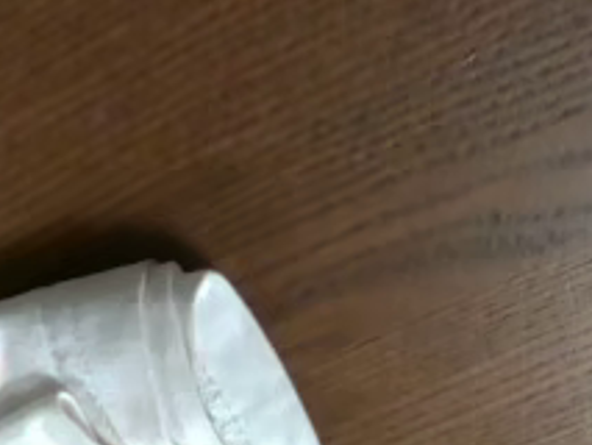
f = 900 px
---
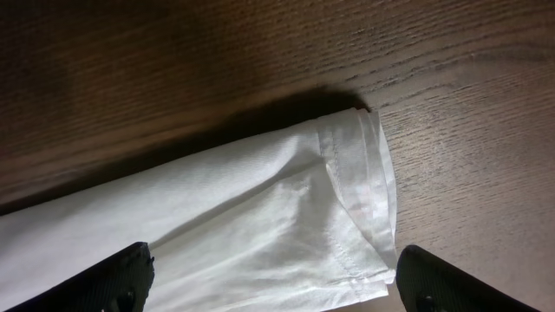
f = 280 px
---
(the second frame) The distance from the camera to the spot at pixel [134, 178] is 14.0 cm.
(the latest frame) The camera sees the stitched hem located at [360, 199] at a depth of 13.7 cm.
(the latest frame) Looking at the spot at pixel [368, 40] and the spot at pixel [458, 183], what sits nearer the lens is the spot at pixel [368, 40].
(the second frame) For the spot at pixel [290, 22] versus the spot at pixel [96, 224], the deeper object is the spot at pixel [96, 224].
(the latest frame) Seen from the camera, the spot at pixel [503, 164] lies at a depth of 16.9 cm.
